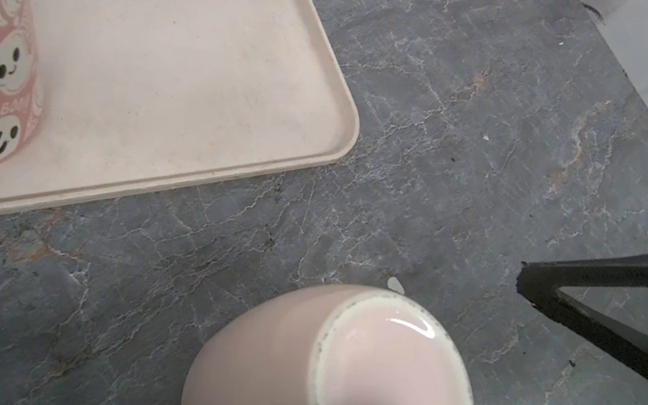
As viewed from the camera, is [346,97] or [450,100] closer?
[346,97]

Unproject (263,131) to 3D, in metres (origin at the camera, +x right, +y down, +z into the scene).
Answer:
(-0.038, -0.040, 0.254)

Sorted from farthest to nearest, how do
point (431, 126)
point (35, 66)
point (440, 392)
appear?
1. point (431, 126)
2. point (35, 66)
3. point (440, 392)

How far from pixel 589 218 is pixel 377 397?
33.9 cm

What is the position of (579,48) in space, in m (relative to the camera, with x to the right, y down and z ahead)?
(0.268, -0.151, 0.503)

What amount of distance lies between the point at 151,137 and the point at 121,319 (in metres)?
0.092

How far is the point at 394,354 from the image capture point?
0.382 feet

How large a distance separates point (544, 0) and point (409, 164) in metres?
0.326

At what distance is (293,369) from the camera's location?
10.6 centimetres

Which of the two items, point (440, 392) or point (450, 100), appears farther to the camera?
point (450, 100)

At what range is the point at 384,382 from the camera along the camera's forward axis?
112 millimetres

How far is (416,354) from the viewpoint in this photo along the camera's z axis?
12.0 centimetres

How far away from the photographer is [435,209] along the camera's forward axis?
0.300 metres

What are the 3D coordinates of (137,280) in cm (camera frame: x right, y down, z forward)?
(-8.9, 3.5, 18.7)

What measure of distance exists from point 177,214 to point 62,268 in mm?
60

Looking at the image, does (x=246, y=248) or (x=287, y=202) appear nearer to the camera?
(x=246, y=248)

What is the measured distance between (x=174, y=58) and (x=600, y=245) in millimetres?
355

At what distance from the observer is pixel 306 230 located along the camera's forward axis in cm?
24.4

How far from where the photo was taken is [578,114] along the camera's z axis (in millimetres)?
444

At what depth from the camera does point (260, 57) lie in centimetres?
27.8

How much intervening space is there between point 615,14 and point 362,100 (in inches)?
19.06

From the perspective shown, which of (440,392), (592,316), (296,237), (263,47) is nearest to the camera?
(440,392)

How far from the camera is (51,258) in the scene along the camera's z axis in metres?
0.173
